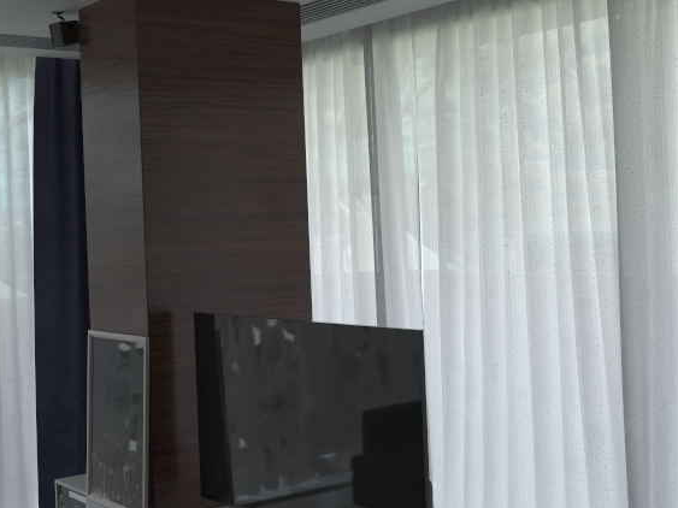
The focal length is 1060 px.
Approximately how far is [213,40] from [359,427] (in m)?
1.75

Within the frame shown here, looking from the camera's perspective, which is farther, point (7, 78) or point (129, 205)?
point (7, 78)

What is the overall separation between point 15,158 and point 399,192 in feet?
6.62

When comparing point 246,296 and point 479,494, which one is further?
point 479,494

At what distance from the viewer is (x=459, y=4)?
4746mm

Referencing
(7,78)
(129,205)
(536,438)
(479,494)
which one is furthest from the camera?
(7,78)

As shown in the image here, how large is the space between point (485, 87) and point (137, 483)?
2.21 metres

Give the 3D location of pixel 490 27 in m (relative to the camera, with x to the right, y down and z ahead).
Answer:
(0.65, -0.98, 4.64)

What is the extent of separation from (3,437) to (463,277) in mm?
2484

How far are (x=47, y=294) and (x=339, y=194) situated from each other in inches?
63.9

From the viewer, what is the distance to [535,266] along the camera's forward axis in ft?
14.7

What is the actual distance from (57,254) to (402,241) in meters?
1.86

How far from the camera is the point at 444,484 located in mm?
4934

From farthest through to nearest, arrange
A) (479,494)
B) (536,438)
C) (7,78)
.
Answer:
(7,78) → (479,494) → (536,438)

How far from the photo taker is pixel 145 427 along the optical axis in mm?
3997

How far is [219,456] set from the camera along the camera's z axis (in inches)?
155

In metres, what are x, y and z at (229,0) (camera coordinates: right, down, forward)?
(-0.44, -1.03, 4.26)

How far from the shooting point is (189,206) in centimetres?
413

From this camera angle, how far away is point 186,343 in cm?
412

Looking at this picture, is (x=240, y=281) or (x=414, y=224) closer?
(x=240, y=281)

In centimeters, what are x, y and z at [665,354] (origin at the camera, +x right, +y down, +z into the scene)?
(118, 36, 401)

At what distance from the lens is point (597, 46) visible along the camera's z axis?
13.8 ft

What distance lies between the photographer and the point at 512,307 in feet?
15.1
